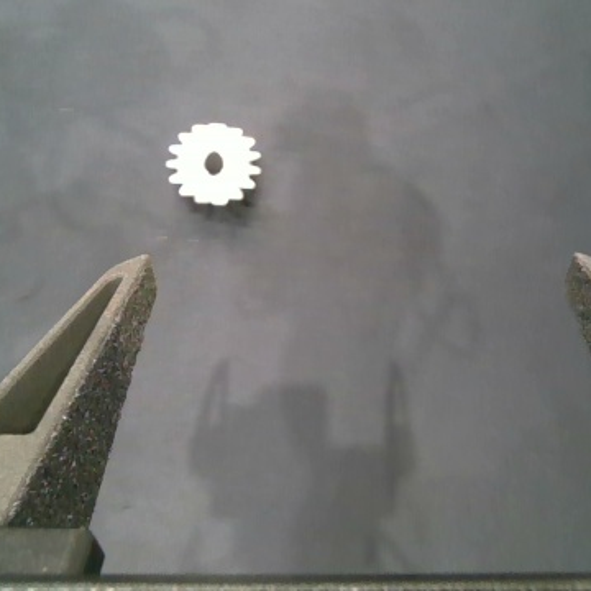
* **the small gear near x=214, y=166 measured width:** 5.2 cm
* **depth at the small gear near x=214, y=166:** 32.5 cm
